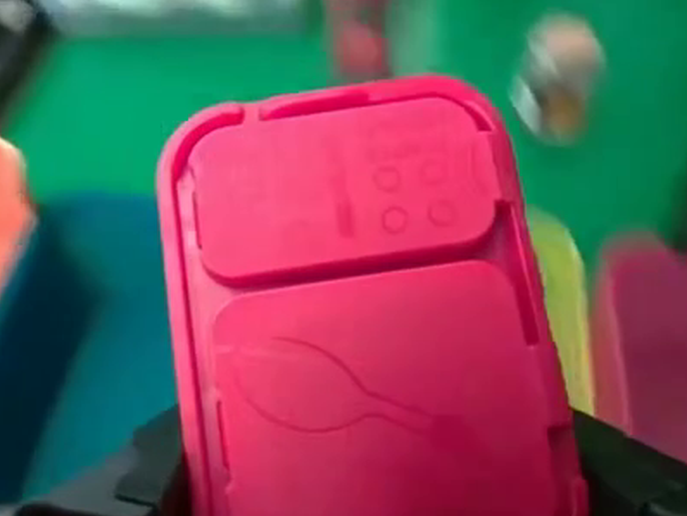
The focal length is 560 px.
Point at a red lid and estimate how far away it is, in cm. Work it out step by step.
Location: (389, 489)
Opposite edges: (179, 372), (544, 320)
Size in the image = sqrt((544 - 179)**2 + (372 - 320)**2) = 369 px
Physical size ~ 4.4 cm
Depth = focal length * physical size / size in the image = 560 * 4.4 / 369 = 6.7 cm
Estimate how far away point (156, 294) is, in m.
0.349
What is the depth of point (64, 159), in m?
0.440
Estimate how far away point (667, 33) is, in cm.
43.9
